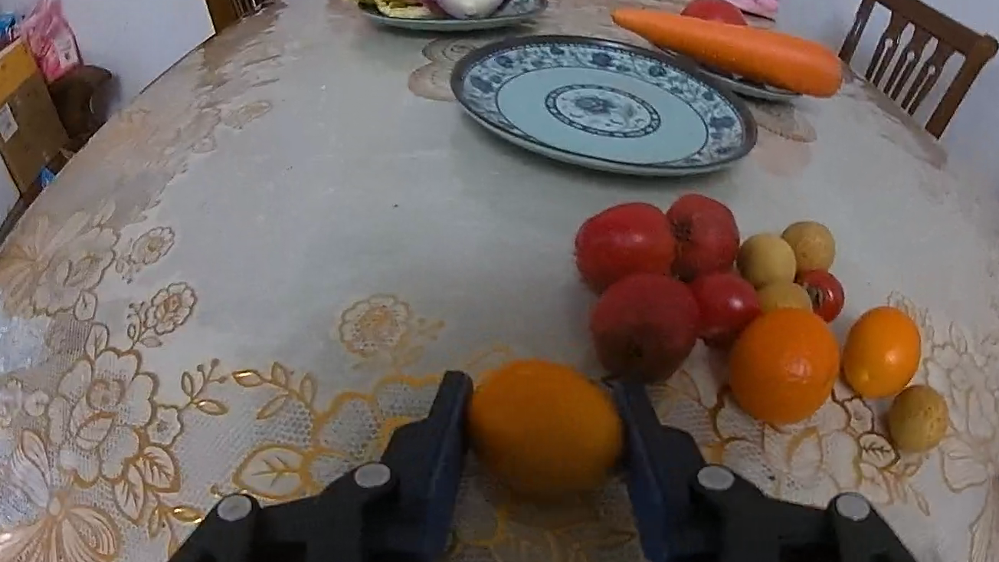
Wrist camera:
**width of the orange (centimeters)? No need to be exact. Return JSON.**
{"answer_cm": 3}

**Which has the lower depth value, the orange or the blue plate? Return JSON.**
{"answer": "orange"}

